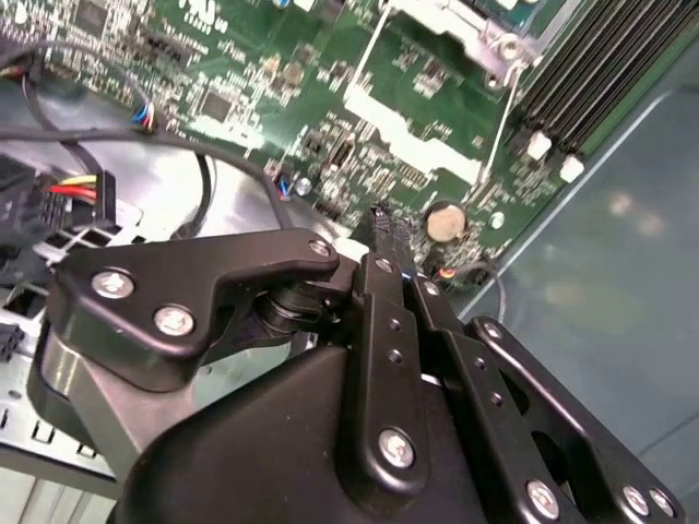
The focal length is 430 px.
the surface at x=544, y=238 camera depth ... 22 cm
the coin battery at x=441, y=223 camera depth ... 22 cm
the cpu cover at x=472, y=28 camera depth ... 17 cm
the surface at x=644, y=300 camera depth ... 17 cm
